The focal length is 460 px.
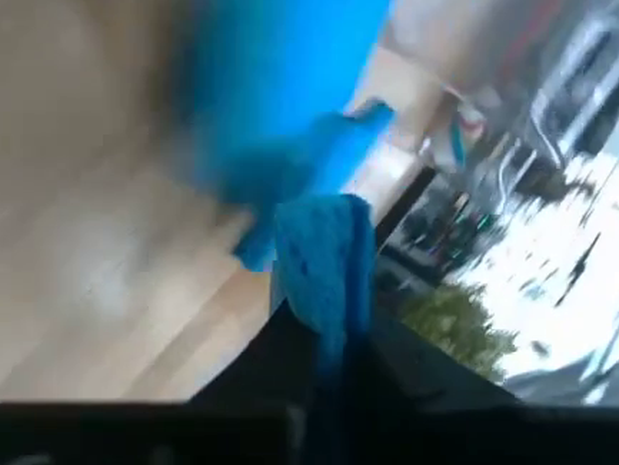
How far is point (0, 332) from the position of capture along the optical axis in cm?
13.9

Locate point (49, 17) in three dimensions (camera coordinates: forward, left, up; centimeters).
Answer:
(9.4, 5.5, 4.5)

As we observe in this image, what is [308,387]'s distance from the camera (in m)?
0.062

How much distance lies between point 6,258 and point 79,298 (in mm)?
41

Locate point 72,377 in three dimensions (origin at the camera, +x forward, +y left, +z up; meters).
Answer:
(0.188, 0.099, -0.060)

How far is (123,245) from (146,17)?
0.082 meters

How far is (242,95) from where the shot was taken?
14.8 cm

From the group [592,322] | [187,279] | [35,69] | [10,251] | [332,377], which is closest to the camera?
[332,377]

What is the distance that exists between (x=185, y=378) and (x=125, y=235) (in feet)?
0.570

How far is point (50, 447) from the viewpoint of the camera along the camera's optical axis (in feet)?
0.108

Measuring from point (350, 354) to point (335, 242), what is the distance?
0.018m

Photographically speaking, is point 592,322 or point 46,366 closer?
point 46,366

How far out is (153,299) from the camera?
0.207 metres

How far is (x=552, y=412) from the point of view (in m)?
0.037

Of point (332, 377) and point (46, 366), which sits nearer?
point (332, 377)

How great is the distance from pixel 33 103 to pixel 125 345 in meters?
0.138

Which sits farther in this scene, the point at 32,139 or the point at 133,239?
the point at 133,239

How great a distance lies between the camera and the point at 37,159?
0.113 meters

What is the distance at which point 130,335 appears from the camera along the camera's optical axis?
21.0 centimetres

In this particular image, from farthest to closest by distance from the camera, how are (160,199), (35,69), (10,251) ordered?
(160,199)
(10,251)
(35,69)

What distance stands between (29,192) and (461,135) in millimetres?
449

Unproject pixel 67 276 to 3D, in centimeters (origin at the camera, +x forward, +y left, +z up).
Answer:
(14.9, 8.0, -1.5)

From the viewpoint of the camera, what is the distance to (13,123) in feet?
0.335
